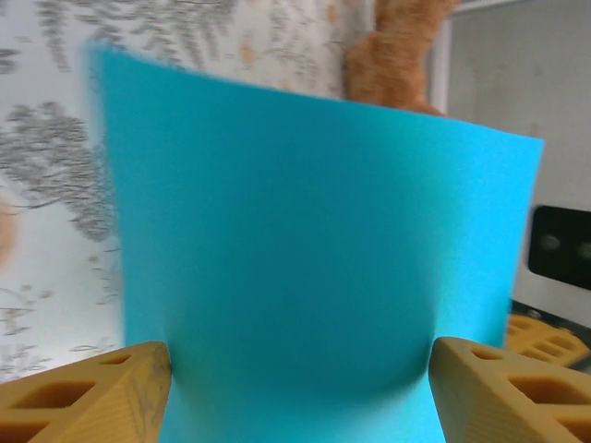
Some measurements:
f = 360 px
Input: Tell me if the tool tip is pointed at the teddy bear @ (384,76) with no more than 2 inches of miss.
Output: No.
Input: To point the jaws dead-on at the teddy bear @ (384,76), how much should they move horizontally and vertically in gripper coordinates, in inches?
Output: 3.7 inches right, 1.8 inches up.
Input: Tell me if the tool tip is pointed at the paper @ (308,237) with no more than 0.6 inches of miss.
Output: No.
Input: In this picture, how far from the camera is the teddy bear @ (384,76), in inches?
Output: 15.2 inches.
